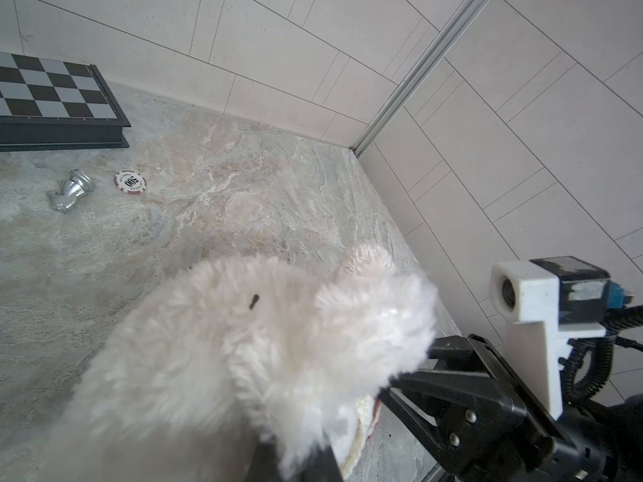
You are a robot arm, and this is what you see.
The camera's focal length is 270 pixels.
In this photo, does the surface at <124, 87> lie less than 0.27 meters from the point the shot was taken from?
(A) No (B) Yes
(A)
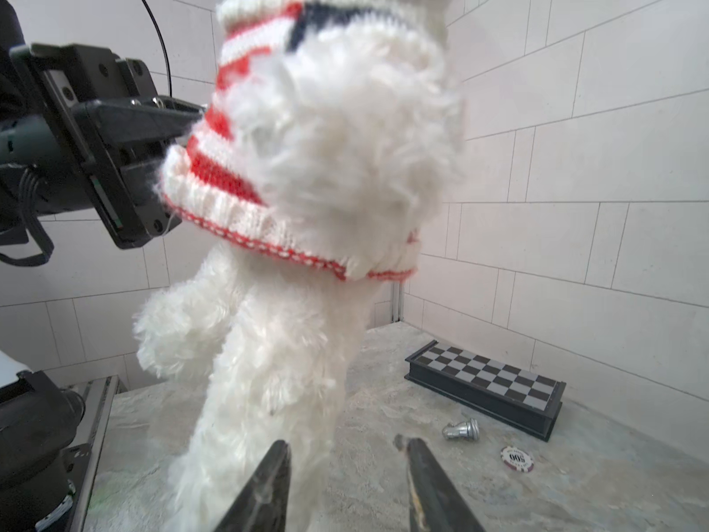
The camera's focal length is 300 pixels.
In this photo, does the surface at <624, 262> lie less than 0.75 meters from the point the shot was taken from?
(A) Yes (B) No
(A)
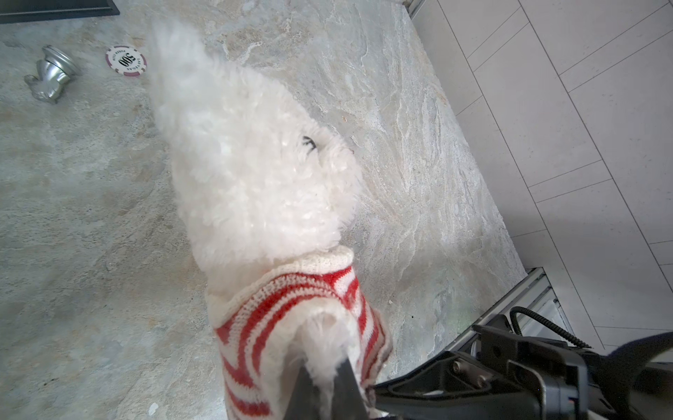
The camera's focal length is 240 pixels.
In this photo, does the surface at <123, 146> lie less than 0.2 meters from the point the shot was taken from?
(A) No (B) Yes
(A)
